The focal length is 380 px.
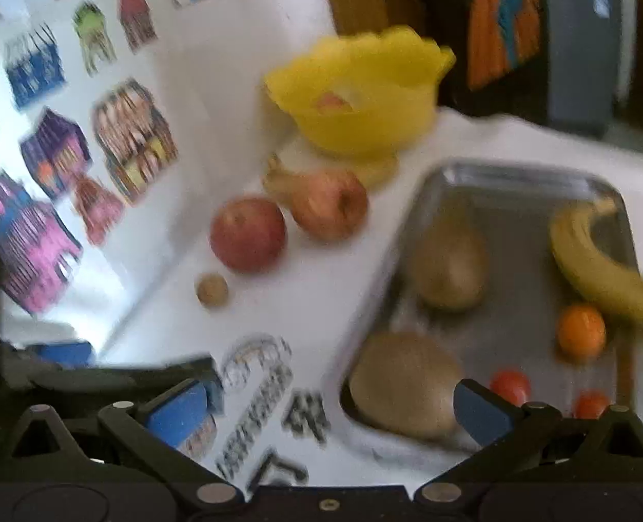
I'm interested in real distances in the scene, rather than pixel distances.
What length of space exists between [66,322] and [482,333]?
1.074 ft

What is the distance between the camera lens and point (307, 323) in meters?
0.290

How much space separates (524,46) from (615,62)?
85.0 centimetres

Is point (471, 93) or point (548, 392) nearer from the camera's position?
point (548, 392)

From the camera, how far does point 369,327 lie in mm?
259

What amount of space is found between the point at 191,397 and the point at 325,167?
1.226ft

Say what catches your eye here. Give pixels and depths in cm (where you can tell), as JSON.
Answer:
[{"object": "bowl", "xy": [362, 96]}, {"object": "kiwi", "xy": [405, 391], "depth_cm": 19.5}]

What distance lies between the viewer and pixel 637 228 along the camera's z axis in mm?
278

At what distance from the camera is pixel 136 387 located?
0.461ft

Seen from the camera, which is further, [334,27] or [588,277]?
[334,27]

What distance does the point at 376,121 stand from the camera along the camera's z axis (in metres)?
0.369

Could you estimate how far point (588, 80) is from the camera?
133.4 centimetres

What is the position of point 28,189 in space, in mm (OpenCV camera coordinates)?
(-225, -60, 229)

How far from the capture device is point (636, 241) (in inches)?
10.56

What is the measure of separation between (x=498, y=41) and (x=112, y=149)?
3.014 feet

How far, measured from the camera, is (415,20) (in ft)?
1.826

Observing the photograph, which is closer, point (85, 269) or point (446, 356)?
point (446, 356)

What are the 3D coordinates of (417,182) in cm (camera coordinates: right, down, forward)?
(10.0, -8.3, 39.1)
